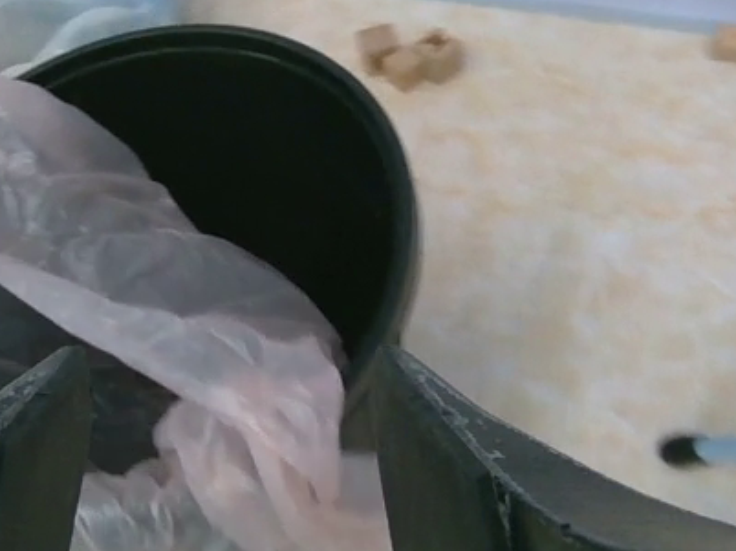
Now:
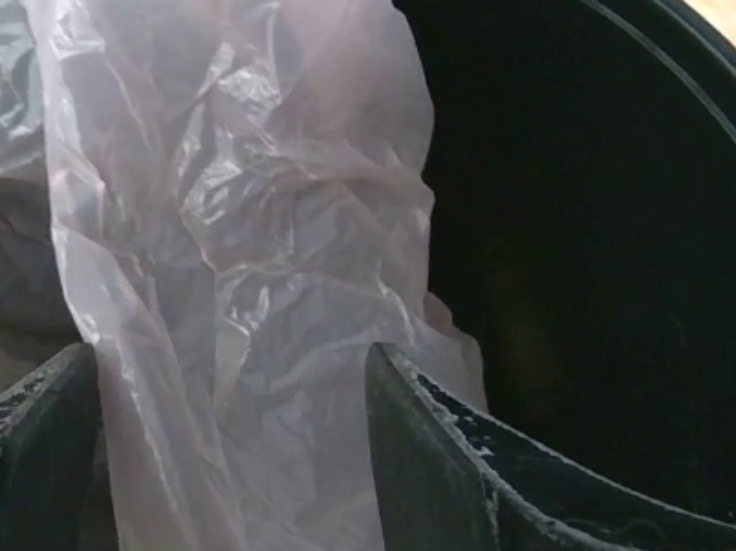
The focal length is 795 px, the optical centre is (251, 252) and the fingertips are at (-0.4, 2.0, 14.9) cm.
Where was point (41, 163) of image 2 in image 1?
out of view
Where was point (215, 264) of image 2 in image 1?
[57, 246]
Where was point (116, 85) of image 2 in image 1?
out of view
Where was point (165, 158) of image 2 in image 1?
[2, 211]
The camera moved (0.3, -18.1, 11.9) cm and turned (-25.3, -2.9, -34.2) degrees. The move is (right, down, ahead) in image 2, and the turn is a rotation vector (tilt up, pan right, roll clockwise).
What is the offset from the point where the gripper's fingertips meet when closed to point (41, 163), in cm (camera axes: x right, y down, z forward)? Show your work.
In image 1: out of view, so can't triangulate
Depth ≈ 17.2 cm
Right of the camera = (x − centre x) × depth / focal length = (41 − 251) × 17.2 / 795 = -4.5 cm
Down from the camera = (y − centre y) × depth / focal length = (163 − 252) × 17.2 / 795 = -1.9 cm
Offset = (right, down, depth) − fingertips = (-4.5, -1.9, 17.2) − (-0.4, 2.0, 14.9) = (-4.1, -3.9, 2.3) cm
Between the fingers? no
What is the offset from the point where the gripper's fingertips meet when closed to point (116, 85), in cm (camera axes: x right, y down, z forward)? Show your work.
In image 1: out of view, so can't triangulate
Depth ≈ 14.9 cm
Right of the camera = (x − centre x) × depth / focal length = (116 − 251) × 14.9 / 795 = -2.5 cm
Down from the camera = (y − centre y) × depth / focal length = (85 − 252) × 14.9 / 795 = -3.1 cm
Offset = (right, down, depth) − fingertips = (-2.5, -3.1, 14.9) − (-0.4, 2.0, 14.9) = (-2.1, -5.1, 0.0) cm
Between the fingers? no
